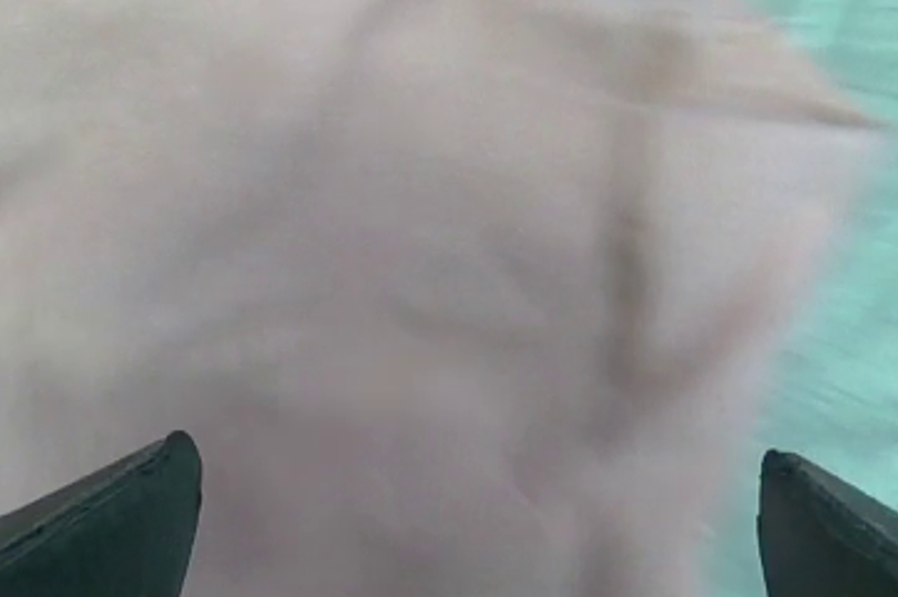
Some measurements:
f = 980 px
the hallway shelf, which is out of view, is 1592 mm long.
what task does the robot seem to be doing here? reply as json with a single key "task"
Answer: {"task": "handling or folding a piece of fabric"}
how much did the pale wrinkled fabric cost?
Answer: i can't tell from the photo what it cost.
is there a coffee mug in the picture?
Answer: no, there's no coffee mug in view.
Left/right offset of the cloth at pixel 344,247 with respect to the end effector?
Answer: 3.1 cm to the left
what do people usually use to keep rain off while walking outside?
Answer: an umbrella
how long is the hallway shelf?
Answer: the hallway shelf is 1592 mm long.
